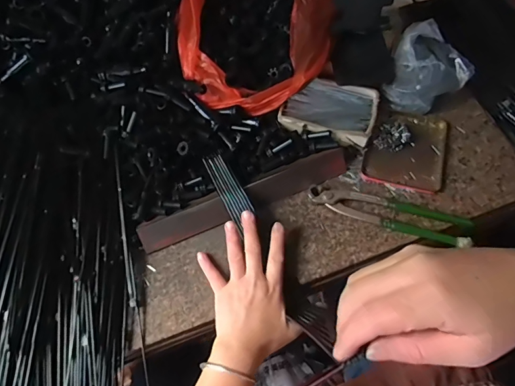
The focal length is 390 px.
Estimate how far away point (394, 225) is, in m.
0.478
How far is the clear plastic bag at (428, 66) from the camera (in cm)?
55.6
